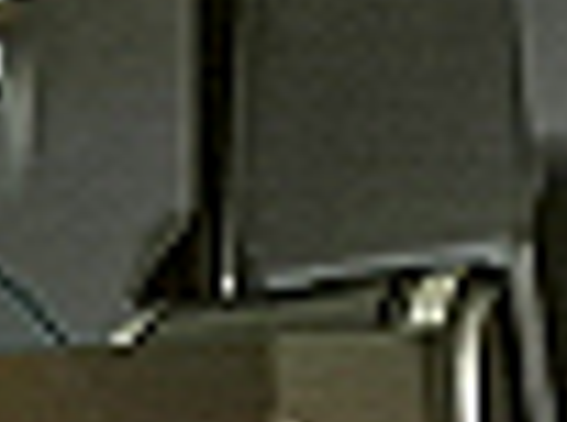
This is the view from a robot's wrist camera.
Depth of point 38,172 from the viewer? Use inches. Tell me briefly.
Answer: Depth: 24.2 inches.
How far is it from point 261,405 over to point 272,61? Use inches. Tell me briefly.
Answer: I get 12.6 inches.
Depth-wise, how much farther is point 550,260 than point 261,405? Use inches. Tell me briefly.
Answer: Point 550,260 sits 4.8 inches further back.
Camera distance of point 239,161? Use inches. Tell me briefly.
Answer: I'd estimate 22.5 inches.
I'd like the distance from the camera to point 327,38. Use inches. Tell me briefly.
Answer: 22.3 inches or so.
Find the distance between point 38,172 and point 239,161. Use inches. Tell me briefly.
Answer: 5.1 inches or so.
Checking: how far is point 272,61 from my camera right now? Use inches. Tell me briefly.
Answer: 22.9 inches from the camera.
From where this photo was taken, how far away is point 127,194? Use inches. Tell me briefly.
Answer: Depth: 22.5 inches.
